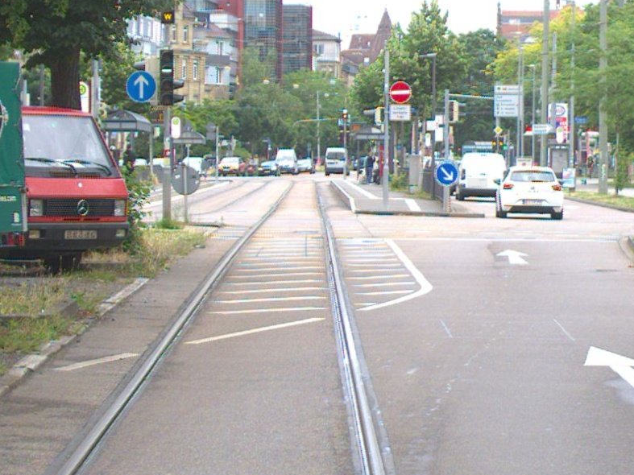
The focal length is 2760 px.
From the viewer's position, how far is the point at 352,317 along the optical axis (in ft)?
84.8

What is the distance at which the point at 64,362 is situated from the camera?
772 inches

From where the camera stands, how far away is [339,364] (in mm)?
20051

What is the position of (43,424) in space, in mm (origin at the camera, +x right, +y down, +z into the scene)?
(-1522, 1034, 15386)

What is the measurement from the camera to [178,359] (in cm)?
2049

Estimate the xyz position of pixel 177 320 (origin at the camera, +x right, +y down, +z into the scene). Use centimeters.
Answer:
(-126, 75, 2497)

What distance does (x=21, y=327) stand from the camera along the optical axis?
72.4 ft

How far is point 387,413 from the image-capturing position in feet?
53.8

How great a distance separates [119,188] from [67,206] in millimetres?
854

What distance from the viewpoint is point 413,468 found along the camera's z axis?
1356 cm

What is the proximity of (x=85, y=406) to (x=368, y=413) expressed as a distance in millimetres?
1699

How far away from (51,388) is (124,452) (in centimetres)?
371

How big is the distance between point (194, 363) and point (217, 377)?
4.67 feet

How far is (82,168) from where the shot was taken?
102 feet

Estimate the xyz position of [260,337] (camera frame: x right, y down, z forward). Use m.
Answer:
(-0.47, 0.83, 22.88)

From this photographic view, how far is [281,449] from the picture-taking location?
14.2 metres
